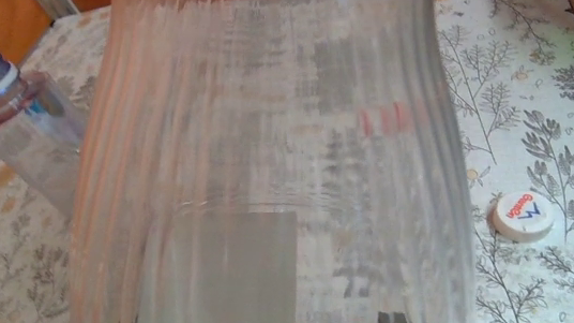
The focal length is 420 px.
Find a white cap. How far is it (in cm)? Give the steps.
Position in the image: (524, 214)
Endpoints: (523, 192), (523, 241)
Size in the image = 241 - 192 = 49 px
Real size ~ 3.1 cm
Distance from the camera = focal length * real size / size in the image = 420 * 3.1 / 49 = 26.6 cm
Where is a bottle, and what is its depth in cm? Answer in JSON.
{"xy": [31, 128], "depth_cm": 23.8}
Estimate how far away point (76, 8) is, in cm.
74.5
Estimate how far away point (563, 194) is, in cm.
26.5
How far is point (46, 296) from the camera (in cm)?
35.2
